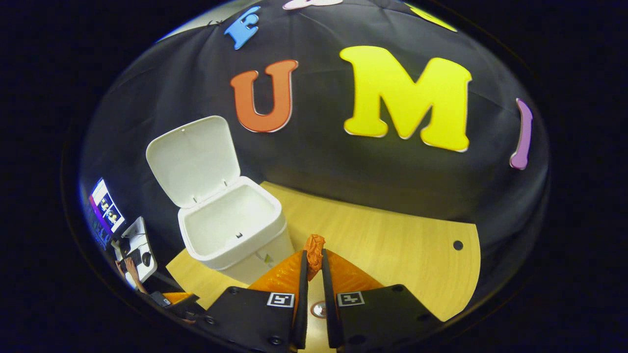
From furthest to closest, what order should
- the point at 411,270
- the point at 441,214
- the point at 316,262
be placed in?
the point at 441,214
the point at 411,270
the point at 316,262

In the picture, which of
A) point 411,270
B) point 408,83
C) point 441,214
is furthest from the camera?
point 441,214

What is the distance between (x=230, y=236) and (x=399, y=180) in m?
0.57

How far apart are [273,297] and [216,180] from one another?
0.35 meters

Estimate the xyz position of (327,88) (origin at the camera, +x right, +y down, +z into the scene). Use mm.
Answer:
(37, -306, 379)

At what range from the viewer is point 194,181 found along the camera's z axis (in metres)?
0.28

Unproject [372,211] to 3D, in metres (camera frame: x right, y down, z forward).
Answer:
(0.235, 0.139, 0.599)

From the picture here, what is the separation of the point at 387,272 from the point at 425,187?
12.93 inches

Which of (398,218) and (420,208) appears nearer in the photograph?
(420,208)

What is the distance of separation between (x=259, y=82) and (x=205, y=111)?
44.1 cm

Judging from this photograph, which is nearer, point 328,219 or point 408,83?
point 408,83

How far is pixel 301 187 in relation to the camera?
0.67 meters

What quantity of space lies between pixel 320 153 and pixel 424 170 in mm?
344

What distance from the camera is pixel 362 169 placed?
49.1 cm

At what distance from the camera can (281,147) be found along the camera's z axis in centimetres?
57.0

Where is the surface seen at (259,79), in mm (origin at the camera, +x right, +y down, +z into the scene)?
(-200, -421, 429)

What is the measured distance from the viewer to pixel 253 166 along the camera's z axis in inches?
28.25

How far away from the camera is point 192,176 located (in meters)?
0.27

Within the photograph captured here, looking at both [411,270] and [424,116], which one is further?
[411,270]

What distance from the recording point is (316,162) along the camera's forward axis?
545 millimetres

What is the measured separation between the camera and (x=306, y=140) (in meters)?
0.51

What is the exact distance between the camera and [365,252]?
17.43 inches

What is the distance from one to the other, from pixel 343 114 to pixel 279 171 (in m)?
0.38
